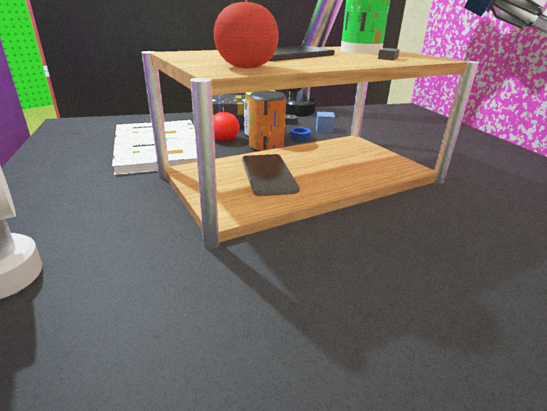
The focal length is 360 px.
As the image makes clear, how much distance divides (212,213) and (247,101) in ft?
1.407

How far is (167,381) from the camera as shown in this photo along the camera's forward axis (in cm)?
28.9

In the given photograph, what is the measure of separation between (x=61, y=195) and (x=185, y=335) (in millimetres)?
359

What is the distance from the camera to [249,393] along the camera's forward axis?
0.283 meters

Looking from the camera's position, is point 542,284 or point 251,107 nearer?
point 542,284

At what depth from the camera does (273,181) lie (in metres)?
0.562

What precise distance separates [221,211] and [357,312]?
227 millimetres

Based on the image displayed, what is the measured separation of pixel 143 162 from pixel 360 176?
1.232ft

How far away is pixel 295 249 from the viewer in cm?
45.0

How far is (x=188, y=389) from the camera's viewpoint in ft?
0.931

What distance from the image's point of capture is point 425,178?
2.030ft

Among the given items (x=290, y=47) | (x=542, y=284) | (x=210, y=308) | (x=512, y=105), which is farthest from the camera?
(x=512, y=105)

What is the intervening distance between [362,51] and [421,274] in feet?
1.234

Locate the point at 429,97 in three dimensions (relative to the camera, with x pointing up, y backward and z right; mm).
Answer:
(326, -1087, 471)

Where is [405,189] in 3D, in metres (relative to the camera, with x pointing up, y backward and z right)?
(0.027, -0.604, 0.222)

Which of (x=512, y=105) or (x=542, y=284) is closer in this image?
(x=542, y=284)

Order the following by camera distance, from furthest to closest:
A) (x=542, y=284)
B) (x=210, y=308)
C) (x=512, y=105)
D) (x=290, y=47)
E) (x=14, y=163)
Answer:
1. (x=512, y=105)
2. (x=14, y=163)
3. (x=290, y=47)
4. (x=542, y=284)
5. (x=210, y=308)

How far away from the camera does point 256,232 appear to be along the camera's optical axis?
0.481 meters

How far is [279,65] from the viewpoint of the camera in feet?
1.491

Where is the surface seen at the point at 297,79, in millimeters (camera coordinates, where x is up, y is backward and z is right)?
(143, -410, 28)

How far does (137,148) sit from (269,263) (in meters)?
0.404

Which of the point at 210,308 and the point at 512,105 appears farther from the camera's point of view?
the point at 512,105

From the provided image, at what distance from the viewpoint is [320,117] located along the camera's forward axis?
2.776ft
